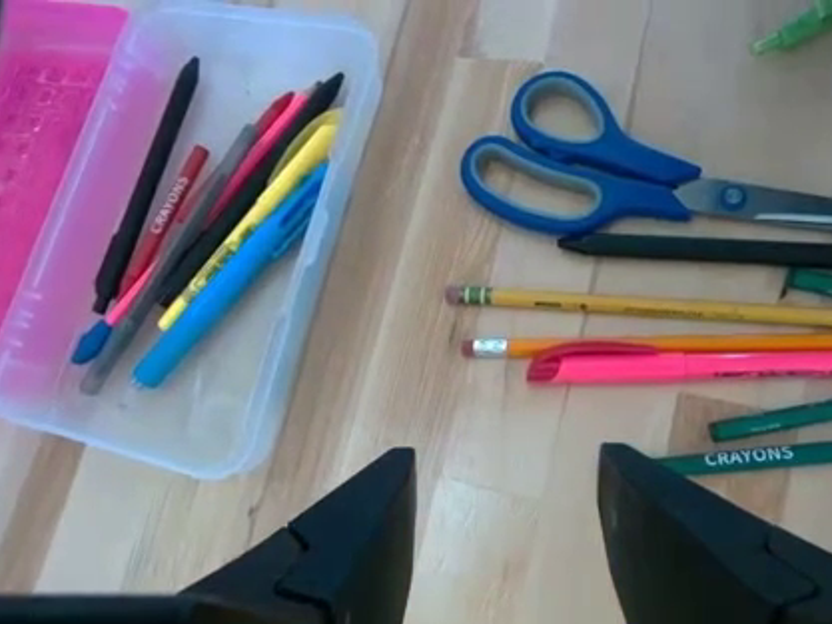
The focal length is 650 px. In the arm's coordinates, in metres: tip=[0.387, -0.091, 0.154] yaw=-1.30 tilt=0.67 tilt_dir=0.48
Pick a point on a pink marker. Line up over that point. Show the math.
Pink marker: pixel (707, 363)
Going straight down, the gripper lands at: (544, 529)
Error right in the image ≈ 0.067 m
Error up in the image ≈ 0.061 m
Image right, in the arm's axes = (cos(yaw), sin(yaw)) = (cos(-1.30), sin(-1.30)) = (0.267, -0.964)
Image up, in the arm's axes = (-sin(yaw), cos(yaw)) = (0.964, 0.267)
Move = error right · image right + error up · image up = 0.067 · (0.267, -0.964) + 0.061 · (0.964, 0.267) = (0.077, -0.048) m
Goal = tip + move = (0.387, -0.091) + (0.077, -0.048) = (0.464, -0.139) m
Distance to move = √(0.077² + (-0.048)²) = 0.091 m
Already lined up (within 0.02 m)? 0.091 ≥ 0.02, so no
